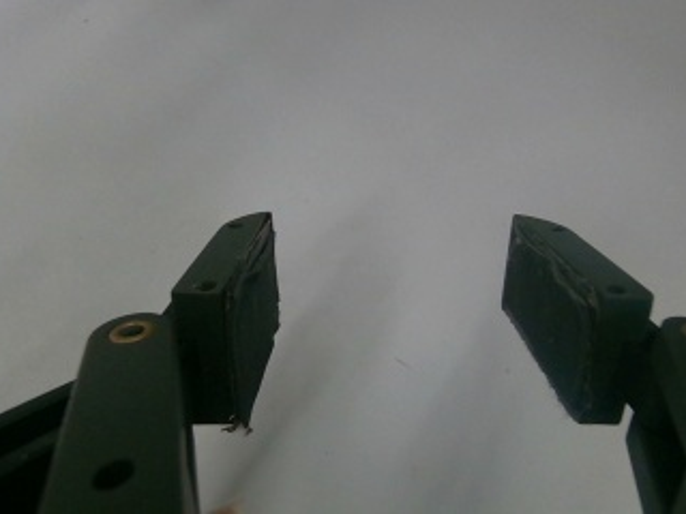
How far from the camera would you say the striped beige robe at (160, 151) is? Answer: Striped beige robe not found.
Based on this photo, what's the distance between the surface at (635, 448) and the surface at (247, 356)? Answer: 6.6 cm.
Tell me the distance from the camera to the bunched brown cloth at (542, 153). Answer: Not visible.
